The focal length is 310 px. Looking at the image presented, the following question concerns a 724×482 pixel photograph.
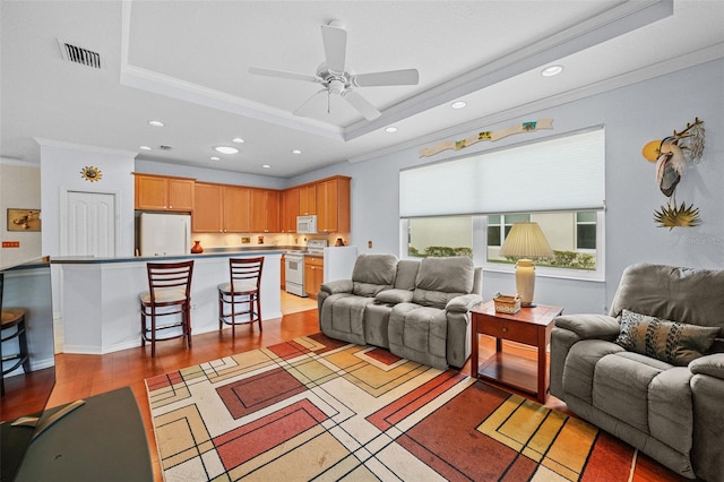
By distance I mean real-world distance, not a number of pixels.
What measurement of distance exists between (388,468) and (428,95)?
135 inches

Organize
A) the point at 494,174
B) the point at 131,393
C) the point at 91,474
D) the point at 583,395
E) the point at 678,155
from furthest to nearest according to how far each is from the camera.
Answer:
the point at 494,174, the point at 678,155, the point at 583,395, the point at 131,393, the point at 91,474

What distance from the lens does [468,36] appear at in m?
2.47

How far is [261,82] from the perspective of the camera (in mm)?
3146

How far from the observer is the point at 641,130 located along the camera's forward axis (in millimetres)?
2695

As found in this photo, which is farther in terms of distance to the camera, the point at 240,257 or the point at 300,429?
the point at 240,257

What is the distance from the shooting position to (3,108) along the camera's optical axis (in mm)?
3256

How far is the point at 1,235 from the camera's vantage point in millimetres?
5270

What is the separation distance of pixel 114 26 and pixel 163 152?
11.7ft

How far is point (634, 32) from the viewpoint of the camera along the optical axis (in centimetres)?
216

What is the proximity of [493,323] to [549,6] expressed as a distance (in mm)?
2389

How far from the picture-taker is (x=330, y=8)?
2158mm

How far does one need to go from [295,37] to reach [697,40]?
3.03m

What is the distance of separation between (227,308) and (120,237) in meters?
2.58

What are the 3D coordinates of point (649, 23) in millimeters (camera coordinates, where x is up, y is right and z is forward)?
(1484, 1962, 2082)

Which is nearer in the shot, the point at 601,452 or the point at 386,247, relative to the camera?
the point at 601,452

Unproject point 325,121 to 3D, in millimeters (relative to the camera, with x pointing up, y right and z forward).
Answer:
(1674, -516, 4285)

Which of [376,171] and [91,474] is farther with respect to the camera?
[376,171]

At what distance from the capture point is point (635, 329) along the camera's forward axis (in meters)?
2.08

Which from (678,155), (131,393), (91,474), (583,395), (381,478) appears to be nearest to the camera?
(91,474)

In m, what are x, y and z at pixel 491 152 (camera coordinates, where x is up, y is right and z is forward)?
(1.09, 1.58, 3.74)

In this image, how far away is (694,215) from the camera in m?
2.45

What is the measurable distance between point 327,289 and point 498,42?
3050mm
